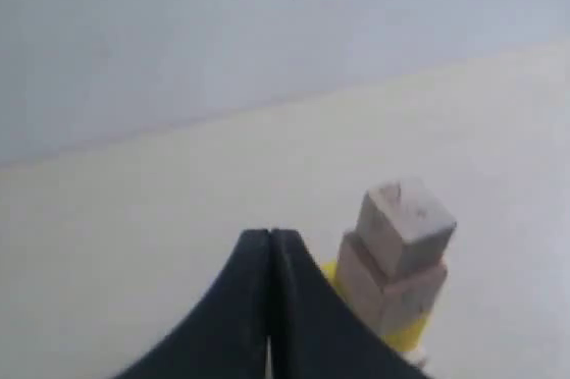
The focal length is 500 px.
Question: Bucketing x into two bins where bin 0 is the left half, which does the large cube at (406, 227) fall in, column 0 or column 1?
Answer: column 1

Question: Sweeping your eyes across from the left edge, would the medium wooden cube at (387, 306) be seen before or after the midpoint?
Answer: after

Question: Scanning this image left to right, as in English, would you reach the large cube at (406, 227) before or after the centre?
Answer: after

